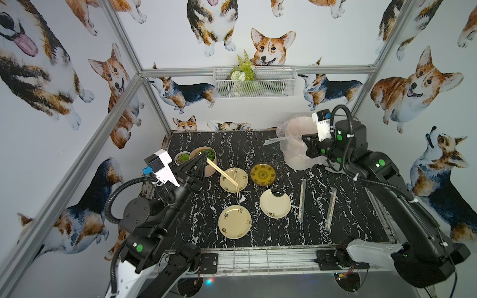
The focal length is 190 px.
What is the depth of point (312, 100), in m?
1.130
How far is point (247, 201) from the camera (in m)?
0.929
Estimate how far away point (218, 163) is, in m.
1.083
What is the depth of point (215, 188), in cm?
97.5
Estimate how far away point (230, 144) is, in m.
1.175
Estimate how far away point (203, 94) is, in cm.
108.5
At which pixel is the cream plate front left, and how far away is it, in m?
(234, 220), 0.857 m
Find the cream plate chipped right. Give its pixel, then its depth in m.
(280, 205), 0.897 m
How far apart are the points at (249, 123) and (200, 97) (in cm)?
35.6
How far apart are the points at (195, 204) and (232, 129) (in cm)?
56.2
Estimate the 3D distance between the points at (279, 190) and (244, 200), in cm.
18.8
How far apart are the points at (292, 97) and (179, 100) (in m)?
0.652
